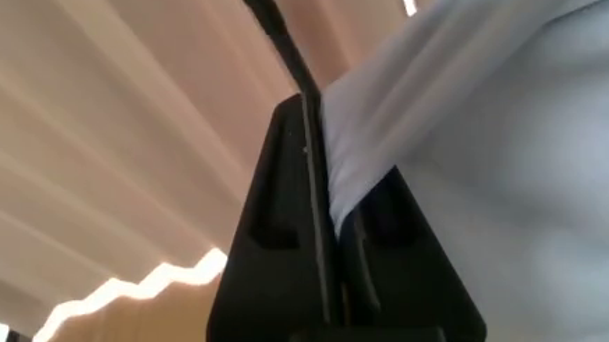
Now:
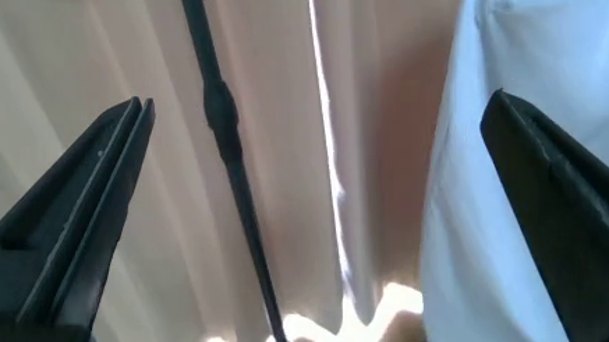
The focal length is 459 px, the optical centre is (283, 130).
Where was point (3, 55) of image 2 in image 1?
out of view
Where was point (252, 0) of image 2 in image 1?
out of view
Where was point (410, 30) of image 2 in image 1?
out of view
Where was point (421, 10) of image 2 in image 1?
out of view
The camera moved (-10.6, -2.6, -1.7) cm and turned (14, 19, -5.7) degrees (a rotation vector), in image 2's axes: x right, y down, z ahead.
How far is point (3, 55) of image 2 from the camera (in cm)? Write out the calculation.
Match in image 1: out of view, so can't triangulate
Depth ≈ 55.7 cm
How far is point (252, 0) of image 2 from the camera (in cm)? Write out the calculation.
Match in image 1: out of view, so can't triangulate
Depth ≈ 63.7 cm
